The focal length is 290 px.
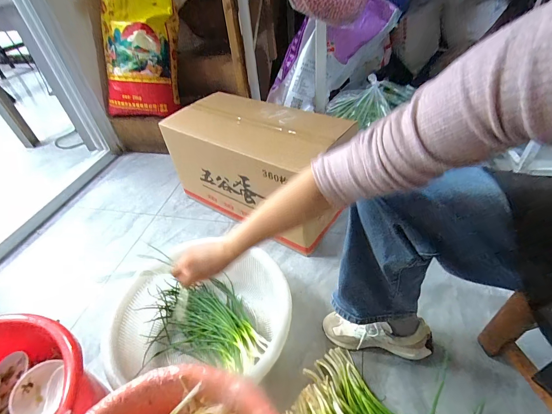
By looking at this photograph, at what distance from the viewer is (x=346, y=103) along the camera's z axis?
1.07 m

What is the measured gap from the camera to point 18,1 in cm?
101.5

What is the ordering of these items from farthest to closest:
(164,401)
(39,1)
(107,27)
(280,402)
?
(107,27) → (39,1) → (280,402) → (164,401)

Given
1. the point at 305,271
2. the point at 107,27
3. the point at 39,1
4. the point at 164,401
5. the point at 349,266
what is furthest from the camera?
the point at 107,27

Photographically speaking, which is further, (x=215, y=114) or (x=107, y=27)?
(x=107, y=27)

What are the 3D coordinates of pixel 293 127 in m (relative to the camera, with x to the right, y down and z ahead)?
(0.053, -0.245, 0.884)

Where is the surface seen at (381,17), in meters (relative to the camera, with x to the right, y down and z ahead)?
(0.354, -0.636, 0.968)

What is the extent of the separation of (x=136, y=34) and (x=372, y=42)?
37.50 inches

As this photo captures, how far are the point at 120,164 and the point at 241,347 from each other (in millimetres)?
1160

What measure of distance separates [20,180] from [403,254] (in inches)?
80.25

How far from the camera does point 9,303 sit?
3.086 feet

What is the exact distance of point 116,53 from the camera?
1229 mm

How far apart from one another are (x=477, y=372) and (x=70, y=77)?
1711 mm

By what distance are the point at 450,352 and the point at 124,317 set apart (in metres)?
0.78

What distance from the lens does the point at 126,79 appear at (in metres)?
1.27

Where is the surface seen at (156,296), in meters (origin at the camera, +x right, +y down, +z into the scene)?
(-0.326, 0.244, 0.785)

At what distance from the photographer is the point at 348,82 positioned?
119.1 centimetres

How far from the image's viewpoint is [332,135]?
81.3 cm

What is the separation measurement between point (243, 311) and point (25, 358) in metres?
0.46

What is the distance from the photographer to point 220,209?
3.515ft

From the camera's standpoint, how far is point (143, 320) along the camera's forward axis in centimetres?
74.7

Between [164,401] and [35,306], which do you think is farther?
[35,306]

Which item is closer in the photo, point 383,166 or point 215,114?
point 383,166
